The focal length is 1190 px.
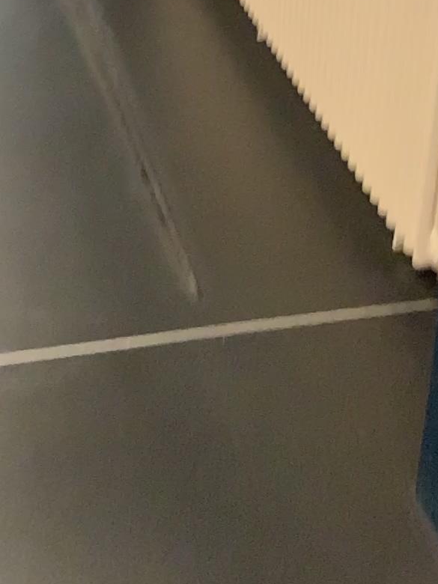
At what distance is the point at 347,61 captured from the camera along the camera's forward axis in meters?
2.48

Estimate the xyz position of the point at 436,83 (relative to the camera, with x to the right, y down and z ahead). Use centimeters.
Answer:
(37, -35, 202)

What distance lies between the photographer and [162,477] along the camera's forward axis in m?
2.04

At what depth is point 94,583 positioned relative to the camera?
1853 mm

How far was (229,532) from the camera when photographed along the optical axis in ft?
6.37

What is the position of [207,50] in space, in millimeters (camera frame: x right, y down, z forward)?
(-33, -682, 3333)

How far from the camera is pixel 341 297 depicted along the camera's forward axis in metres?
2.44

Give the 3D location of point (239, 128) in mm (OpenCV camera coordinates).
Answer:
(55, -409, 2986)

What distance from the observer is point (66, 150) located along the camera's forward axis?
302 cm

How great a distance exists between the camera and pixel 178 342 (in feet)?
7.64

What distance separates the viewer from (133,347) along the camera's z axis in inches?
91.1

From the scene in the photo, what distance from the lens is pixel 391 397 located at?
2217 mm
